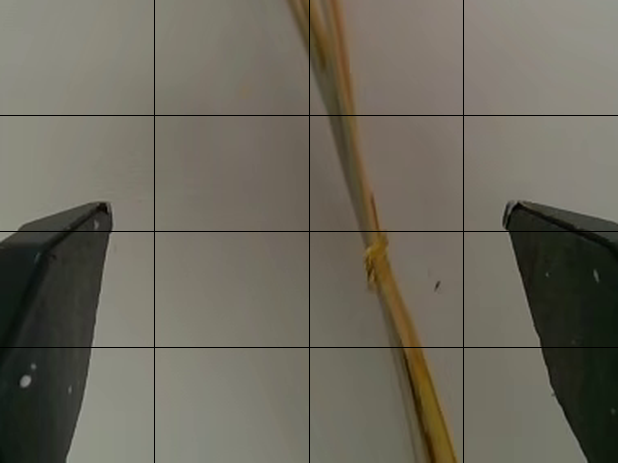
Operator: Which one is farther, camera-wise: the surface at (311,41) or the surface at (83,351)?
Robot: It would be the surface at (311,41).
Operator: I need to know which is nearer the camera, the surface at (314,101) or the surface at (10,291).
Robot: Going with the surface at (10,291).
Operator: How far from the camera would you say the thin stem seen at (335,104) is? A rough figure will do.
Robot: Close to 0.16 m.
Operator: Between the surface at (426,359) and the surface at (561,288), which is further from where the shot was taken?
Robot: I'd go with the surface at (426,359).
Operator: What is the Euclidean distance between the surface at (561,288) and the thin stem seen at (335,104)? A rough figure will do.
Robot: The distance is about 0.08 m.
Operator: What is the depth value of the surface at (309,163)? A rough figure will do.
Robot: Roughly 0.16 m from the viewpoint.
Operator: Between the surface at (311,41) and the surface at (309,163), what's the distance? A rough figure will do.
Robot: Somewhere around 0.03 m.
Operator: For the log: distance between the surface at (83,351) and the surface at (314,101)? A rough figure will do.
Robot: Close to 0.09 m.
